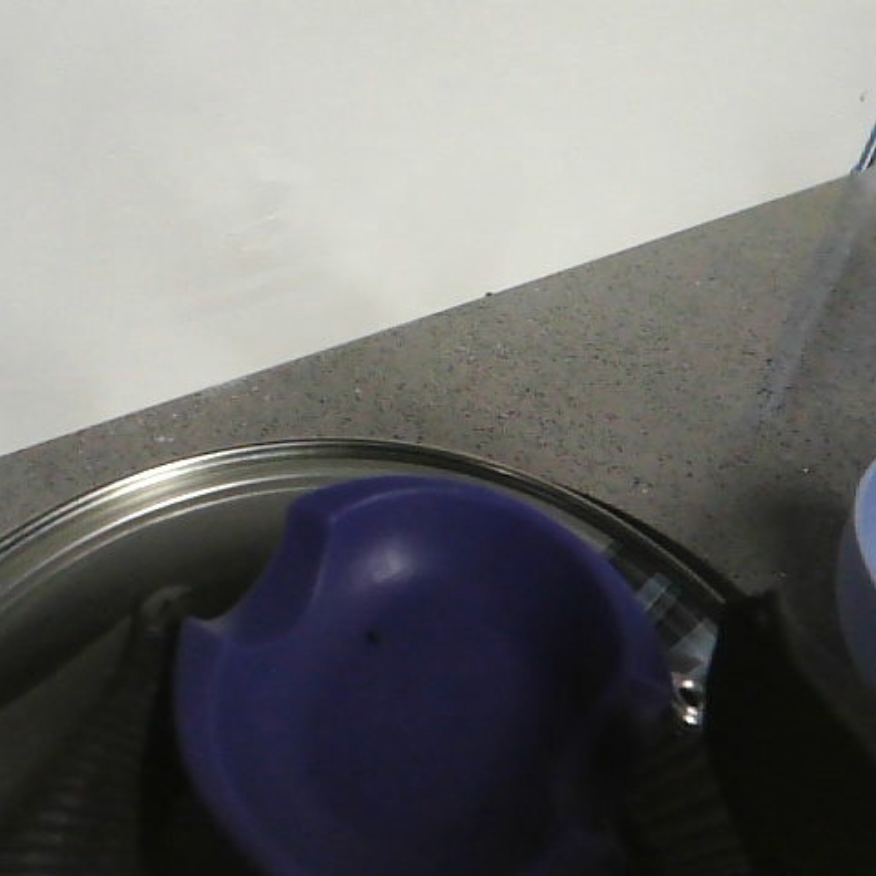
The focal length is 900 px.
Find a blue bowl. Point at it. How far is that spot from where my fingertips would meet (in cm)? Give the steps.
Where the fingertips would meet: at (463, 657), depth ≈ 11.6 cm
Blue bowl: at (426, 698), depth ≈ 11.4 cm
Forward = object depth - fingertip depth = 11.4 - 11.6 = -0.2 cm
Right of the fingertips ≈ -0.5 cm
Down from the fingertips ≈ 0.4 cm
Distance = √(forward² + right² + down²) = √((-0.2)² + (-0.5)² + 0.4²) = 0.7 cm
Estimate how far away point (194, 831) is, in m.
0.100
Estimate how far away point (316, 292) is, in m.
0.427
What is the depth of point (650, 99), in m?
0.490
